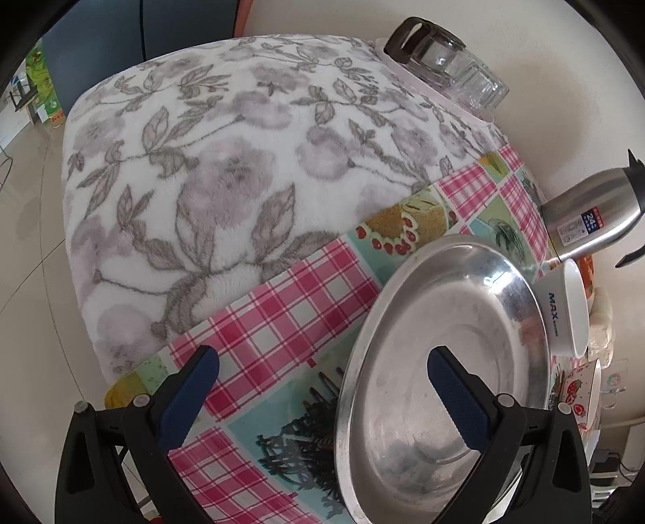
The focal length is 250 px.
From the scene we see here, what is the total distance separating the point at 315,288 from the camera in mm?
143

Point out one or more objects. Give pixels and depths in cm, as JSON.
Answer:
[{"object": "floral towel", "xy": [226, 161], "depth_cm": 15.1}]

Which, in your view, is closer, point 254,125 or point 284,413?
point 284,413

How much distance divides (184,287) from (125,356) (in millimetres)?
56

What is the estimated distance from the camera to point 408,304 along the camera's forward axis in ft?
0.513

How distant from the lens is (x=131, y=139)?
133mm

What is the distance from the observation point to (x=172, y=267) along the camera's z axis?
123 mm

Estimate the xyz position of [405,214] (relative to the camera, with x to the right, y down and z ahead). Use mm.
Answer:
(66, -49, 181)

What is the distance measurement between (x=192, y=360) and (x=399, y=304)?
118 mm

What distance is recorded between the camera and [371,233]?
0.542 feet

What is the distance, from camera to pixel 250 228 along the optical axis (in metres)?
0.143

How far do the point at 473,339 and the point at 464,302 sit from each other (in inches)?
1.25

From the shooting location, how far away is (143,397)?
62mm

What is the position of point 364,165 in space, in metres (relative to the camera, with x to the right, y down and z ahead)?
(0.035, -0.091, 0.185)

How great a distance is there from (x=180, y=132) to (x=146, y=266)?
0.371ft

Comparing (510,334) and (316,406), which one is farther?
(510,334)

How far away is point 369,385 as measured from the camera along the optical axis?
133 millimetres

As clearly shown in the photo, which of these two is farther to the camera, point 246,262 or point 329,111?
point 329,111
